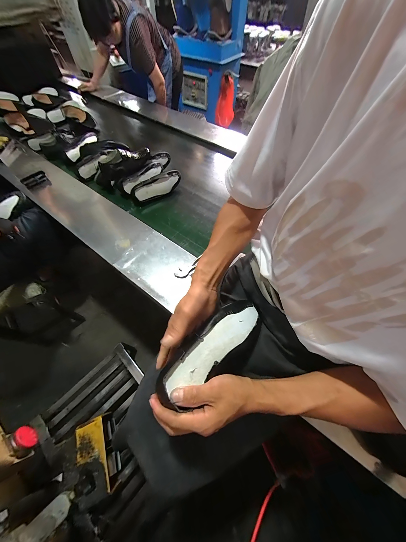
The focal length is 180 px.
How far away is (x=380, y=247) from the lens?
17.9cm

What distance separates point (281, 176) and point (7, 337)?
1501 mm

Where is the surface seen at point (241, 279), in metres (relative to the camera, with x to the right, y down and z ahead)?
(0.095, 0.021, 0.440)

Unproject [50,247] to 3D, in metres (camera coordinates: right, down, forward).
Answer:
(-0.824, -0.127, 0.977)

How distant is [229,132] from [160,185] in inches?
30.62

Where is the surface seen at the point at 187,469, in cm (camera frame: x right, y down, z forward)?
(-3.1, 38.8, 35.3)

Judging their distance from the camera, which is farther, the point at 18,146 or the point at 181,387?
the point at 18,146

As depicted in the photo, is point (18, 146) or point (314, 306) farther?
point (18, 146)

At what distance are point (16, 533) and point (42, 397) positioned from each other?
3.300 ft

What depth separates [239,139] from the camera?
4.169 ft

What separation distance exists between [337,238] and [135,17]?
2237mm

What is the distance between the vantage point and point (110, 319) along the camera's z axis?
1347mm

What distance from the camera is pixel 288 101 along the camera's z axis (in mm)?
213

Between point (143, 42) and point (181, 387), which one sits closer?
point (181, 387)

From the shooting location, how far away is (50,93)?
1.378 metres

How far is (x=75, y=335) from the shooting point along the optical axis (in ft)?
3.976

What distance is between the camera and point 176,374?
28.6 centimetres

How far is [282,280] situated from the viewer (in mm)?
294

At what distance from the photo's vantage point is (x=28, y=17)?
1.236m

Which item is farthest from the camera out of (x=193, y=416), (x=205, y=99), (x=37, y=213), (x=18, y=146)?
(x=205, y=99)

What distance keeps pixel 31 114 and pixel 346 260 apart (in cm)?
193.0

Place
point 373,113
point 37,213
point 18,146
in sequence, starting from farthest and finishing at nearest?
point 18,146 → point 37,213 → point 373,113

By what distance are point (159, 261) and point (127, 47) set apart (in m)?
1.948
